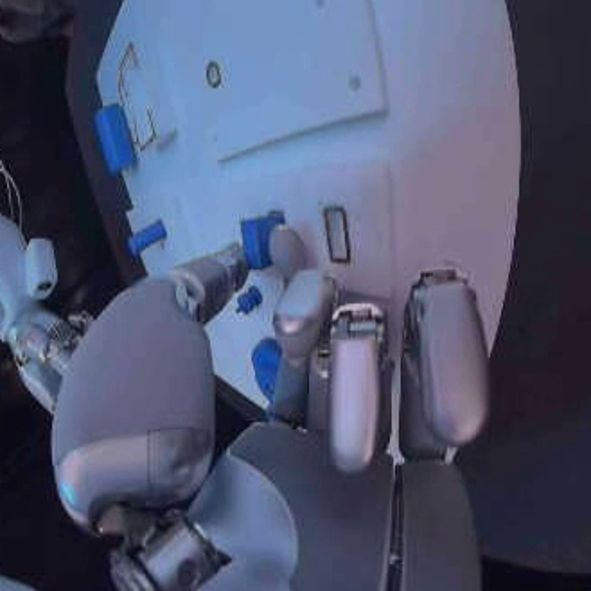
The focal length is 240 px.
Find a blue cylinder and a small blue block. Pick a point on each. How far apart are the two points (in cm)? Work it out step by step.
Blue cylinder: at (153, 232), depth: about 21.8 cm
Small blue block: at (115, 137), depth: about 21.0 cm
Difference across the image: about 9.6 cm
Depth difference = 21.8 - 21.0 = 0.8 cm
Distance = sqrt(difference across the image^2 + depth difference^2) = sqrt(9.6^2 + 0.8^2) = 9.6 cm
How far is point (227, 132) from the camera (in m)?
0.128
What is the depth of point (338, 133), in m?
0.092
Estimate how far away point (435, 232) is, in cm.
8.1
